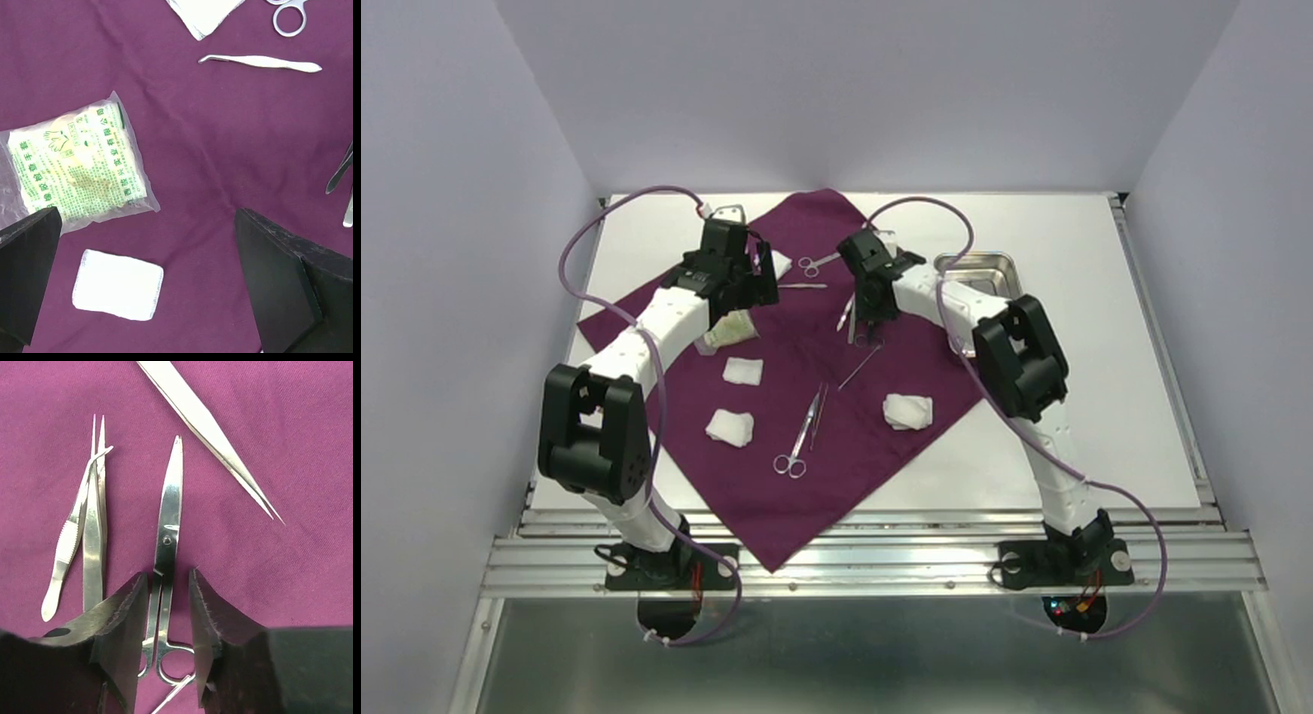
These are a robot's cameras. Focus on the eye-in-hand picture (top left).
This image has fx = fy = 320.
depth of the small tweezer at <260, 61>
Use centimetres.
26.2 cm
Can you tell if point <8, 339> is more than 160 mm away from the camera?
no
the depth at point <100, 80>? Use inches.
9.7 in
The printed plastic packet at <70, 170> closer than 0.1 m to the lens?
no
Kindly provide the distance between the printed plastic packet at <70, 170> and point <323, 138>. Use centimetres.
20.7 cm
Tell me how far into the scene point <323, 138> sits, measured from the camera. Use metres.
0.276 m
